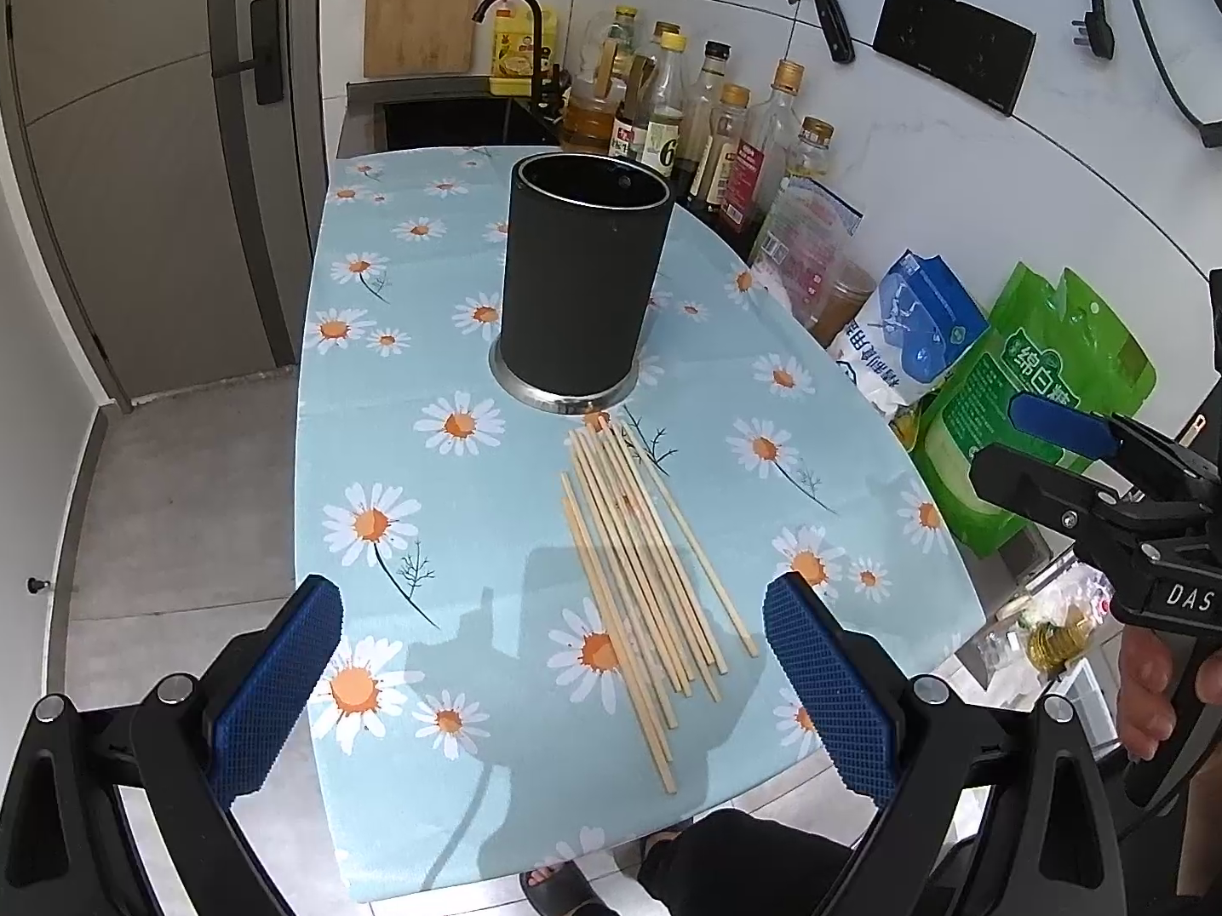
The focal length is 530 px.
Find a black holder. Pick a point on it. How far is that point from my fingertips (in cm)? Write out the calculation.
Where the fingertips would meet: at (557, 570), depth ≈ 13.1 cm
Black holder: at (585, 290), depth ≈ 32.4 cm
Ahead = object depth - fingertip depth = 32.4 - 13.1 = 19.3 cm
Right of the fingertips ≈ 1.7 cm
Down from the fingertips ≈ -12.5 cm
Straight-line distance = sqrt(ahead^2 + right^2 + down^2) = sqrt(19.3^2 + 1.7^2 + (-12.5)^2) = 23.1 cm
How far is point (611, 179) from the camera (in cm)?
35.6
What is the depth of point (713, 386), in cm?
43.5
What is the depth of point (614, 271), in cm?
31.6
